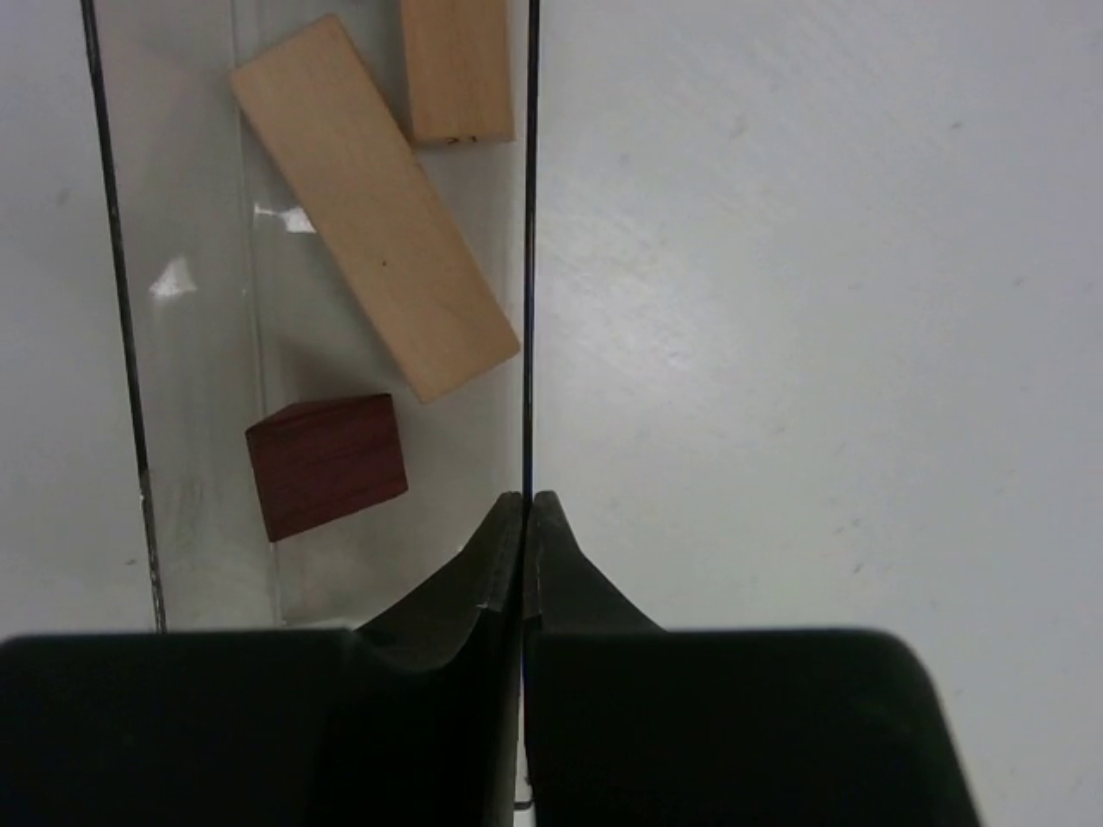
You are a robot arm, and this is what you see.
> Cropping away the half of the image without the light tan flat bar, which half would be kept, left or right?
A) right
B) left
B
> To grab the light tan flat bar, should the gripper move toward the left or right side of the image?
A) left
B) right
A
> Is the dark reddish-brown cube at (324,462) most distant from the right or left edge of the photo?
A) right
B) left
A
